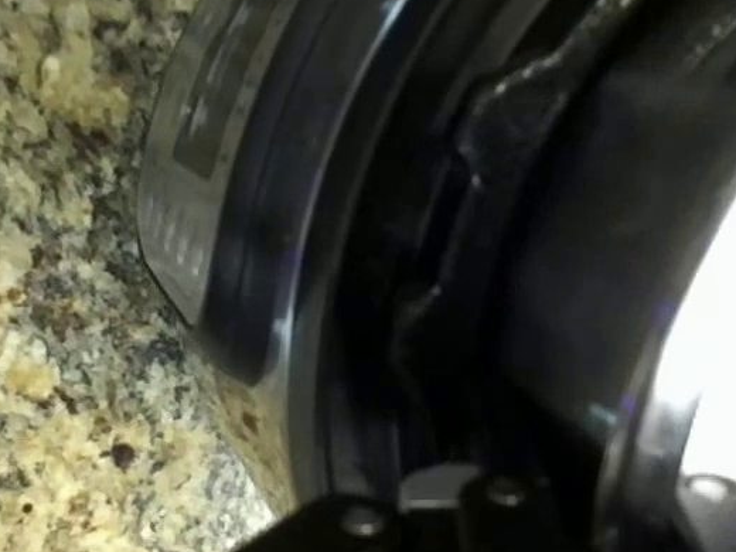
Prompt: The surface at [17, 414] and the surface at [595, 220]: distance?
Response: 10.0 inches

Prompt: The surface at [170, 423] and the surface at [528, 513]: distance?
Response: 10.1 inches

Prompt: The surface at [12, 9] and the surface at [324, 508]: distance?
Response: 9.8 inches

